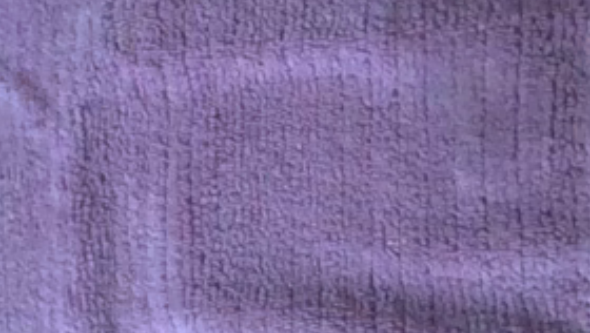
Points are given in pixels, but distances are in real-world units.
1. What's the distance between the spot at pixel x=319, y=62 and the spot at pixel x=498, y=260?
It's about 2.8 in.
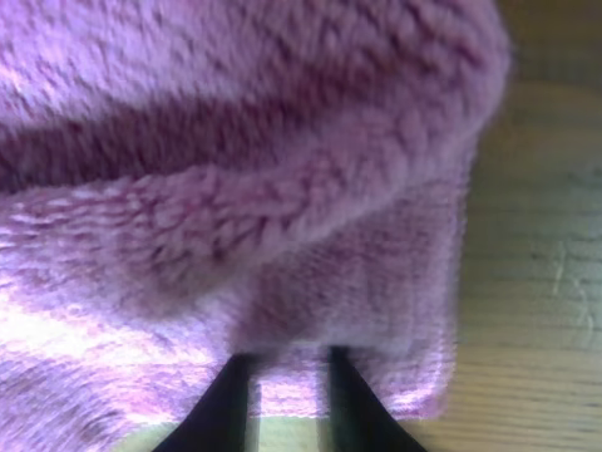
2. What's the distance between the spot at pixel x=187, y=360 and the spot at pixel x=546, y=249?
It's about 3.1 in.
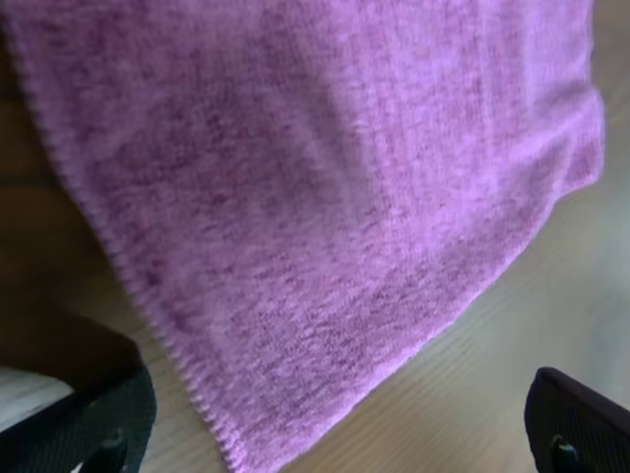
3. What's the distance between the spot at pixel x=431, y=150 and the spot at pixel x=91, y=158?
It's about 4.4 in.
